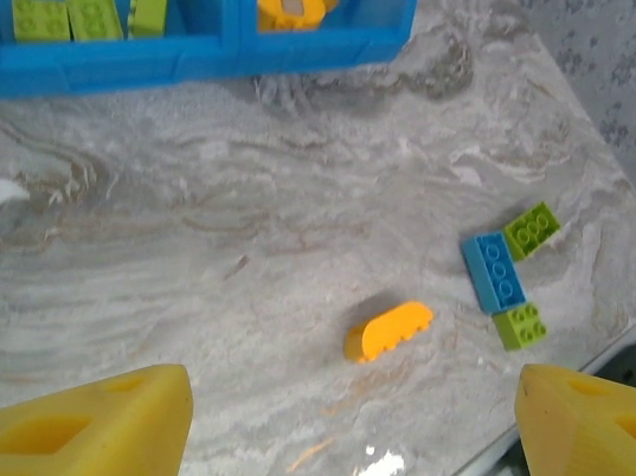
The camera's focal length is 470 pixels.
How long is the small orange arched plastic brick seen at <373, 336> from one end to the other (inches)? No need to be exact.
3

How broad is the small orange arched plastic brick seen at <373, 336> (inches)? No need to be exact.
1

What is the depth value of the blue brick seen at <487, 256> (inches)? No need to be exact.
15

